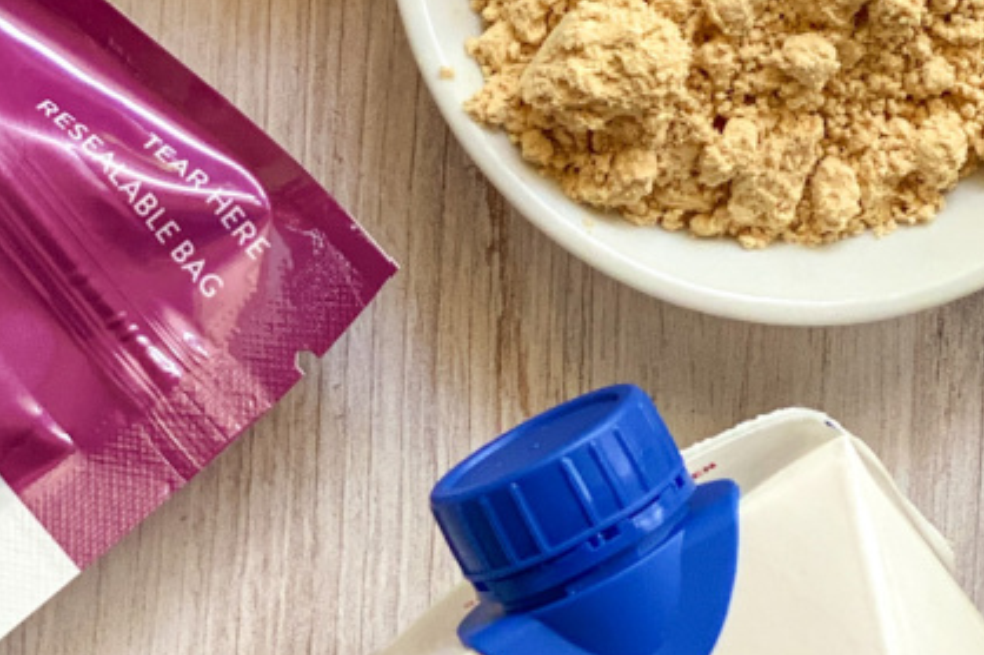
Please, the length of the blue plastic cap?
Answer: 2.9 cm.
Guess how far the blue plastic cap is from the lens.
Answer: 37.3 cm.
